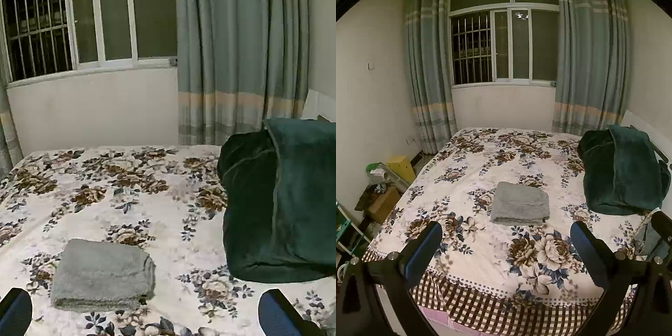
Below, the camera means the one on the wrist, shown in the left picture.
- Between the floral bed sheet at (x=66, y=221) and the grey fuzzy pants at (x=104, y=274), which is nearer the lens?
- the grey fuzzy pants
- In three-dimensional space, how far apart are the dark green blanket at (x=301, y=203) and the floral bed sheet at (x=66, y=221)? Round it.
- 91 cm
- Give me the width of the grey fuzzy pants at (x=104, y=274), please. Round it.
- 31 cm
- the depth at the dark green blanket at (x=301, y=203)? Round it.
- 76 cm
